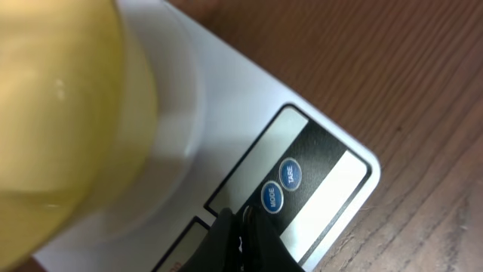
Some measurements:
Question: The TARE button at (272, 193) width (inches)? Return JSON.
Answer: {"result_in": 0.4}

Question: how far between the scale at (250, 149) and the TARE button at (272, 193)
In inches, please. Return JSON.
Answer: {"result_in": 0.9}

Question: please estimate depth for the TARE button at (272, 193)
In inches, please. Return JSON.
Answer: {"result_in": 4.7}

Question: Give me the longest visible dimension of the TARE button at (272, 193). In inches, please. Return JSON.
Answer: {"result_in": 0.6}

